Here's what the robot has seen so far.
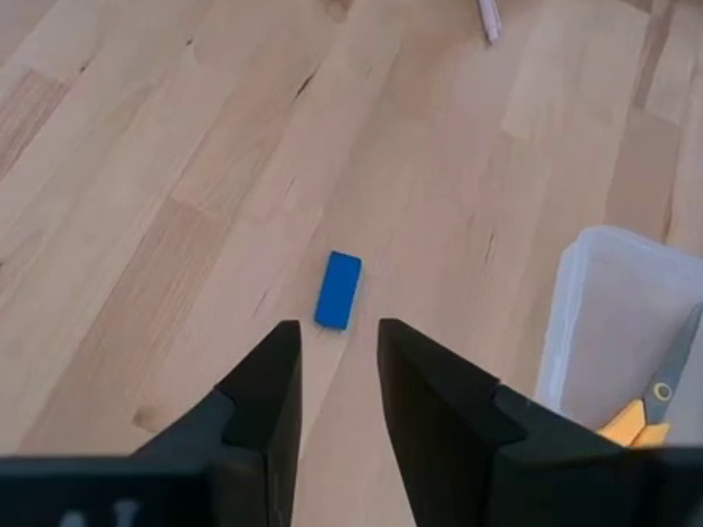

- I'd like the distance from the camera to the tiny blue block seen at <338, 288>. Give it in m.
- Approx. 0.322 m.
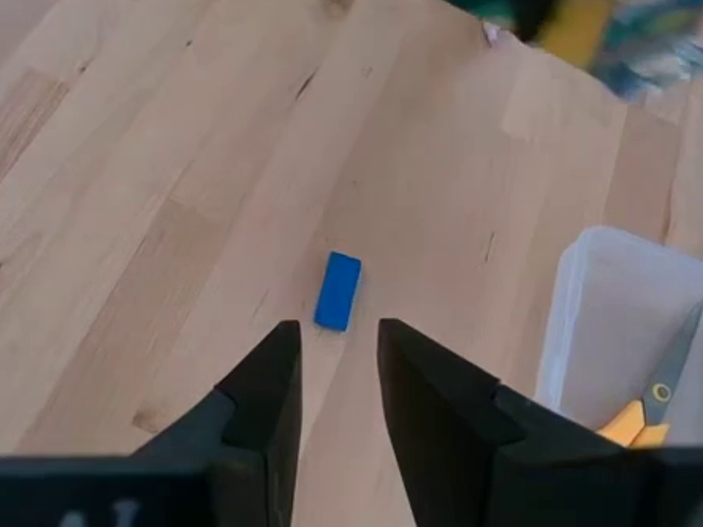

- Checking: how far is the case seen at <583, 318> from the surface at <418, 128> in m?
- Approx. 0.174 m.
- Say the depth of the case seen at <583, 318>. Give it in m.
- Approx. 0.357 m.
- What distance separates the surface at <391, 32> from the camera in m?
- Approx. 0.407 m.
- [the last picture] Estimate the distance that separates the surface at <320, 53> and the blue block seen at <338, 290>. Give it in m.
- Approx. 0.188 m.
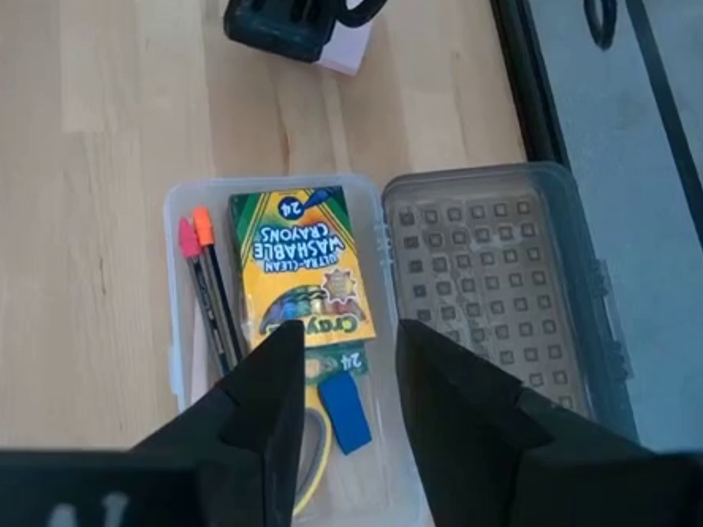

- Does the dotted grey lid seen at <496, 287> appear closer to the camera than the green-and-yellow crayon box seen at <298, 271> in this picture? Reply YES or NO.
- NO.
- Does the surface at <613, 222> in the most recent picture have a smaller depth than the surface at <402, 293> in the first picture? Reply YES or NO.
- NO.
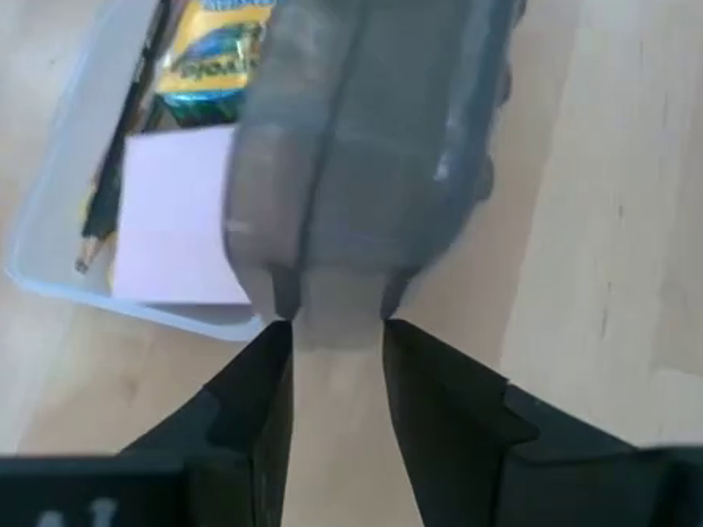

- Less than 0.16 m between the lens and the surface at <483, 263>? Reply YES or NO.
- NO.
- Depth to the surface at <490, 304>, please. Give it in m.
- Approx. 0.198 m.
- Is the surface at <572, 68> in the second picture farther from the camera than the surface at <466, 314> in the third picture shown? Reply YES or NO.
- YES.
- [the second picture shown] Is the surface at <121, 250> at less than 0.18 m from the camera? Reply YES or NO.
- NO.
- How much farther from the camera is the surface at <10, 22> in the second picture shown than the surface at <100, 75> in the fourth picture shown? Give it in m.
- 0.049 m.
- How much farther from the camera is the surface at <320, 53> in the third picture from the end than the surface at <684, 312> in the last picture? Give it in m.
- 0.205 m.
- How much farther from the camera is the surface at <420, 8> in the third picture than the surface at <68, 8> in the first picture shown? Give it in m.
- 0.077 m.
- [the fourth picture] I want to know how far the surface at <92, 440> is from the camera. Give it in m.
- Approx. 0.212 m.
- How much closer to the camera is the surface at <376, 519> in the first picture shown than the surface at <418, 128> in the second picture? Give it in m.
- 0.094 m.
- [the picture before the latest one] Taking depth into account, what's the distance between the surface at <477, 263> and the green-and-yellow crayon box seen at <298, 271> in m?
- Approx. 0.139 m.
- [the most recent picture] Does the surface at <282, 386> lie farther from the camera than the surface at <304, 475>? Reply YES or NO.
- NO.
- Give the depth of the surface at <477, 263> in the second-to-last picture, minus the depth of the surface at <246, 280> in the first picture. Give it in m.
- 0.057 m.
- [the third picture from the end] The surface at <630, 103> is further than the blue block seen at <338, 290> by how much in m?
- Approx. 0.121 m.
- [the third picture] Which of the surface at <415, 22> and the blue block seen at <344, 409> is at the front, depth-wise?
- The blue block seen at <344, 409>.
